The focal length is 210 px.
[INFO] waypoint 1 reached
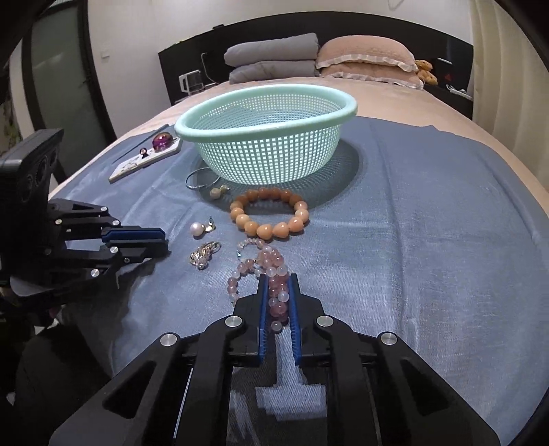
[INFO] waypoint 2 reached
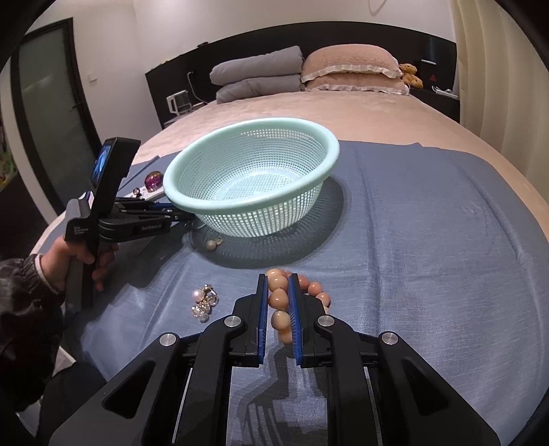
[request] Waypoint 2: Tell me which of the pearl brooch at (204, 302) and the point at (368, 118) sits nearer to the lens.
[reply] the pearl brooch at (204, 302)
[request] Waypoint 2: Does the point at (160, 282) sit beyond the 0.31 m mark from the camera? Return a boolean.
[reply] false
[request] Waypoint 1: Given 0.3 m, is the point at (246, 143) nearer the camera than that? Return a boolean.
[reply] true
